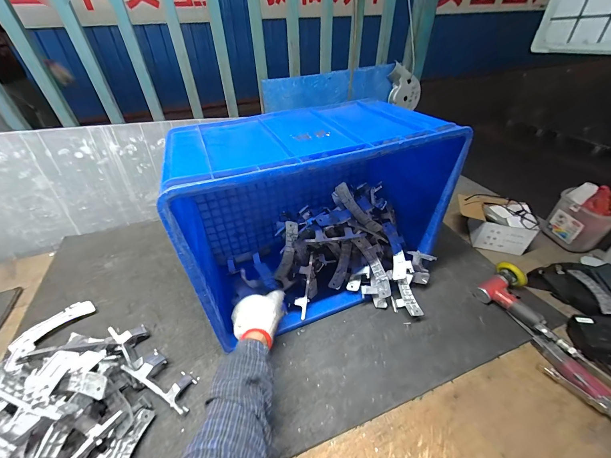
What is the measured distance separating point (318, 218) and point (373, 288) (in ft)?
0.708

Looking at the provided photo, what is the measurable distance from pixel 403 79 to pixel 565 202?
680mm

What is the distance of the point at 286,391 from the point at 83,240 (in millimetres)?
827

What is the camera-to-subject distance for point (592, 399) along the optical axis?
45.6 cm

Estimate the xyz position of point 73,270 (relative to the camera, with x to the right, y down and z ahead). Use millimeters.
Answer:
(-679, 121, 768)

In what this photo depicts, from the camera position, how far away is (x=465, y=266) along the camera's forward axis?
2.426 feet

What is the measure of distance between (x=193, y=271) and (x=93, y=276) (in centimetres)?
55.9

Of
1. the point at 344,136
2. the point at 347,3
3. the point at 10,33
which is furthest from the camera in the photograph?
the point at 347,3

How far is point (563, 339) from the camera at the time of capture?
530 millimetres

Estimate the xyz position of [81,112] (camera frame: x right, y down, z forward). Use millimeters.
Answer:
(-773, -404, 906)

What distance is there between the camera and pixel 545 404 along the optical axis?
1.555 feet

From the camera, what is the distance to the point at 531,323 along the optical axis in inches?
22.40

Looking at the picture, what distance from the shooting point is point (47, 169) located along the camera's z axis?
0.757m

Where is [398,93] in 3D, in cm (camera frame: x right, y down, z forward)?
(37.2, -54.2, 105.2)

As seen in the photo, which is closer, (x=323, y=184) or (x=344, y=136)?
(x=344, y=136)

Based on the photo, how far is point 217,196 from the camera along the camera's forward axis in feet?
2.171

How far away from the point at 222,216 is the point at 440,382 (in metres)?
0.624

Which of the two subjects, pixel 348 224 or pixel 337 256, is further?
pixel 337 256

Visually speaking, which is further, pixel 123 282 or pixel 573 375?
pixel 123 282

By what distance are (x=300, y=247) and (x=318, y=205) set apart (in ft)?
0.711

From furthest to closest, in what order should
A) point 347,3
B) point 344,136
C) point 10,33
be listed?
point 347,3
point 10,33
point 344,136

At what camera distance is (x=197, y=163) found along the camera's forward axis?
1.334 feet

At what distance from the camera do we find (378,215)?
0.707 m
